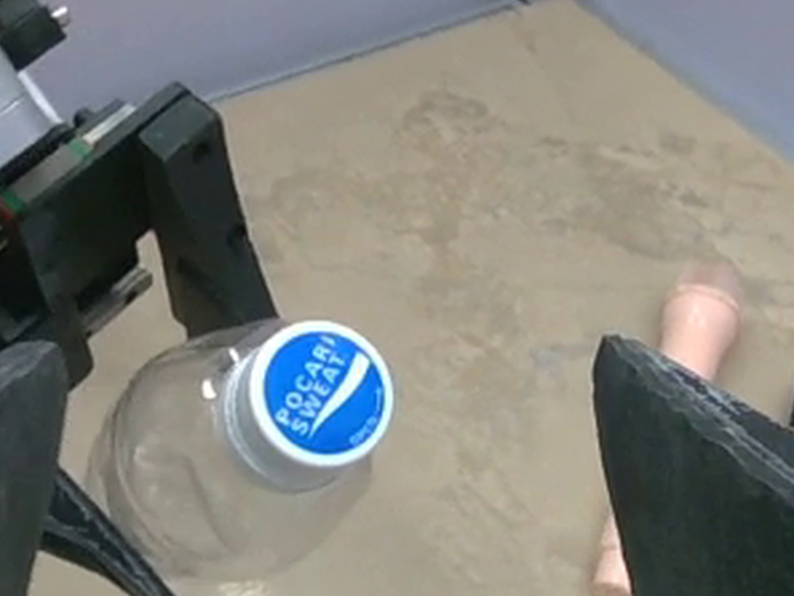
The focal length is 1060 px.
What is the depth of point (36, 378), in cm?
13.5
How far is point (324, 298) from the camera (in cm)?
70.0
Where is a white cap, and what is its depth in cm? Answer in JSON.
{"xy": [308, 404], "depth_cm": 20.2}
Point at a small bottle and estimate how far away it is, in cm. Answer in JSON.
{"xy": [233, 458], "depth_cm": 21.9}
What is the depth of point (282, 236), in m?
0.742
